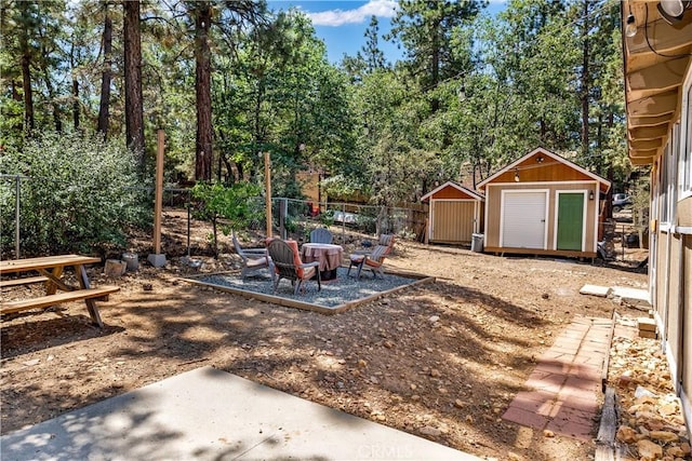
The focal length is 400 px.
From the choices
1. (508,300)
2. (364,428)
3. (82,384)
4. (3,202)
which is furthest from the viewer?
(508,300)

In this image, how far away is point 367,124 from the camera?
19.2 m

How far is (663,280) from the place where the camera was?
4.80 m

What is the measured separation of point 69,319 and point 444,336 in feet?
14.5

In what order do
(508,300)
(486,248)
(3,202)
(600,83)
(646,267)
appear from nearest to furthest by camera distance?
(3,202), (508,300), (646,267), (486,248), (600,83)

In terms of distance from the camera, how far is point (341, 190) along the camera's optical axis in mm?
17516

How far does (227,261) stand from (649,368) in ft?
23.4

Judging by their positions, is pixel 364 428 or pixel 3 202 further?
pixel 3 202

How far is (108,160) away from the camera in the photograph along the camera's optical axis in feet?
22.4

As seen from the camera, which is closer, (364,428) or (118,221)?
(364,428)

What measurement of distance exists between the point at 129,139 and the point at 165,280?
17.5 feet

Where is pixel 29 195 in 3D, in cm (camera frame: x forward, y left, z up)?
(595, 469, 51)

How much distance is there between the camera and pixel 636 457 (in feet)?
7.90

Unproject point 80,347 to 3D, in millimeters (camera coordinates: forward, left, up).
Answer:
(3818, 2524, -1110)

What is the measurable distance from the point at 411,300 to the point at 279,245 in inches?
86.9

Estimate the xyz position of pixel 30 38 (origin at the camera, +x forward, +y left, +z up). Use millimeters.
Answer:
(12438, 9762, 5961)

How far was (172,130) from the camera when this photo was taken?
20531 mm

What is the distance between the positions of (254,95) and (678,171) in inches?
530

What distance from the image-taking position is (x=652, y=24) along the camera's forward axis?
2430mm

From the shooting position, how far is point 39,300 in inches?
154

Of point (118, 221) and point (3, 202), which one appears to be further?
point (118, 221)

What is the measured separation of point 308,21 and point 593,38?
13.9m

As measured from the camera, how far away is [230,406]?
279 centimetres
